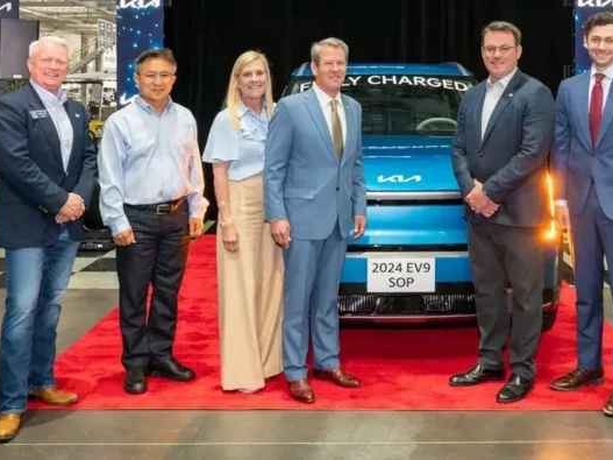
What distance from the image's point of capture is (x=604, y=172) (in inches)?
152

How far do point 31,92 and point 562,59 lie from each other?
7177mm

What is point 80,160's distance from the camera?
407 cm

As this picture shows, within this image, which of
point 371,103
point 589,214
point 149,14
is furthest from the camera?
point 149,14

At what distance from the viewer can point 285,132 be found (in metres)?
4.05

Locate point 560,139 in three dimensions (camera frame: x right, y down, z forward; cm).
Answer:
(107, -38, 405)

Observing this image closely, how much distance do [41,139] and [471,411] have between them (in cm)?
200

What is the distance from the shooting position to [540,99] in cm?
397

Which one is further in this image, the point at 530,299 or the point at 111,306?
the point at 111,306

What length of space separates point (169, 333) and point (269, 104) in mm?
1139

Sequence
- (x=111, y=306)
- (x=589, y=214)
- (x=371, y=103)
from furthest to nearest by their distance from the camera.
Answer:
1. (x=111, y=306)
2. (x=371, y=103)
3. (x=589, y=214)

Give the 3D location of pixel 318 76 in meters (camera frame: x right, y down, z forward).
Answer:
(0.05, -0.64, 4.13)

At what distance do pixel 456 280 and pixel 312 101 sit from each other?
1.01 metres

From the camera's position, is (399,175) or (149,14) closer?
(399,175)

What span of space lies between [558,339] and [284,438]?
6.65 feet

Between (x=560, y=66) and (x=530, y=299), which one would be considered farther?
(x=560, y=66)

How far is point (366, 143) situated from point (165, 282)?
1.32 meters

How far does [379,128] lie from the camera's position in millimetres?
5326

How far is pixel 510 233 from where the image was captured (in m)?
4.07

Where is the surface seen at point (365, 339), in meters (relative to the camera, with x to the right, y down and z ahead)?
(0.32, 0.59, 5.33)

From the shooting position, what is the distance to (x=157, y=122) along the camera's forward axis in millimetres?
4245

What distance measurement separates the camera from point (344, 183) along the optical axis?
4122 millimetres

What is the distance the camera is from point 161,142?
4.23 meters
